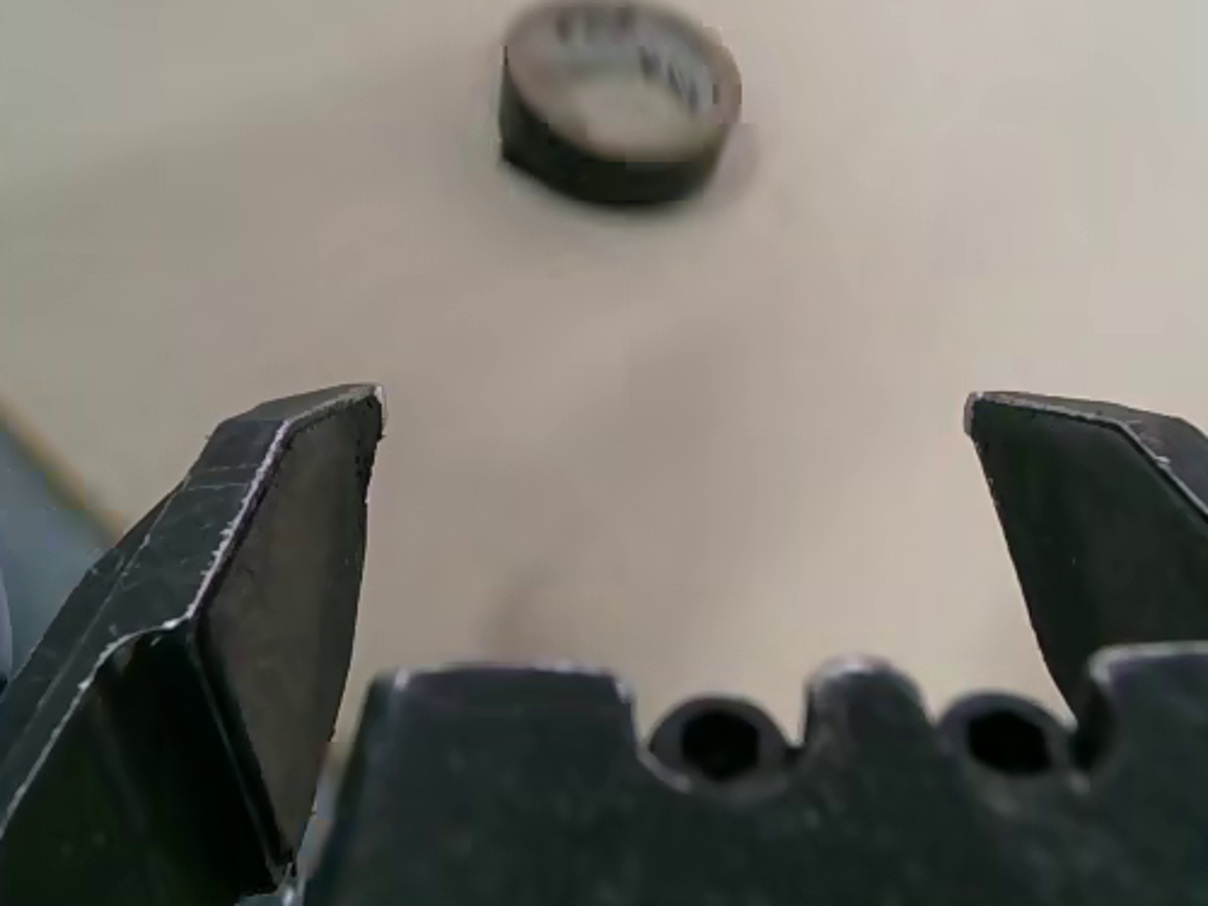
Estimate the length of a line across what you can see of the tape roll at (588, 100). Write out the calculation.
Physical size ≈ 5.1 cm
Opposite edges: (501, 100), (740, 100)
Apparent size = 740 - 501 = 239 px
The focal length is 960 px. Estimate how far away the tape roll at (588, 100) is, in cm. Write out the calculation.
Depth = focal length × physical size / apparent size = 960 × 5.1 / 239 = 20.5 cm
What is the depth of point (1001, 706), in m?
0.054
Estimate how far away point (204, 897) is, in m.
0.063
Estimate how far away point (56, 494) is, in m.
0.144
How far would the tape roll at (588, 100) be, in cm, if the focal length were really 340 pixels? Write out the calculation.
Depth = focal length × physical size / apparent size = 340 × 5.1 / 239 = 7.3 cm
